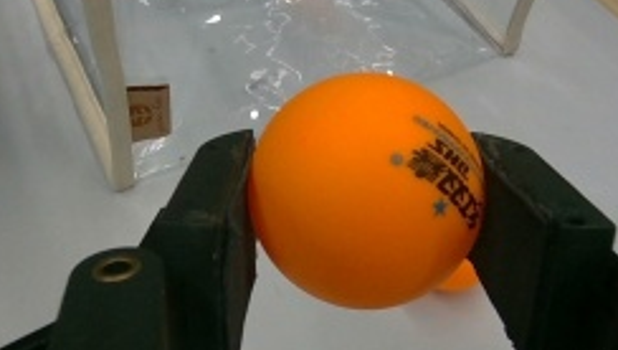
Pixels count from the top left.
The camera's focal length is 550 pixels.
Which of the spot at (130, 234) and the spot at (327, 183) is at the front, depth-wise?
The spot at (327, 183)
is the spot at (525, 62) closer than 19 centimeters to the camera
Return a boolean.
False
From where this photo was taken, how far away is the spot at (386, 206)? Round it.
About 7 centimeters
Distance from camera to the spot at (525, 224): does it exceed 20 centimeters? Return a boolean.
False
If you measured from the camera, would the spot at (110, 234) or the spot at (287, 74) be closer?
The spot at (110, 234)
